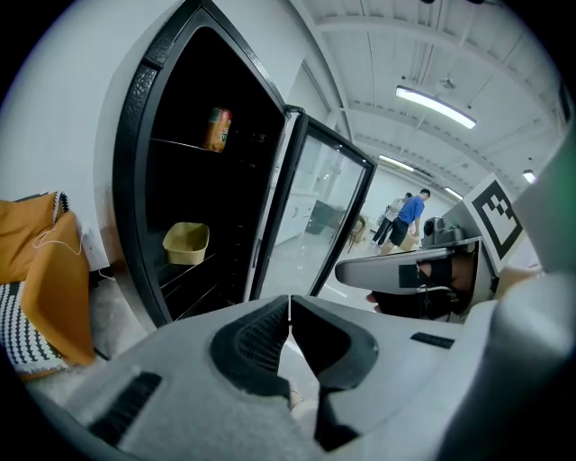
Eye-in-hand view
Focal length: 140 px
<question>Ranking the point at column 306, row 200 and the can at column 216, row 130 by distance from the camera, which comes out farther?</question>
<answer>the point at column 306, row 200</answer>
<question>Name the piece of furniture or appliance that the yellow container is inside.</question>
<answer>the black fridge</answer>
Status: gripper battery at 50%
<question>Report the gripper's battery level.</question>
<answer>50%</answer>
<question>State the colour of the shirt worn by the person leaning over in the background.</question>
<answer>blue</answer>
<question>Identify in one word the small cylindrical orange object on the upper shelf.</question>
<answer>can</answer>
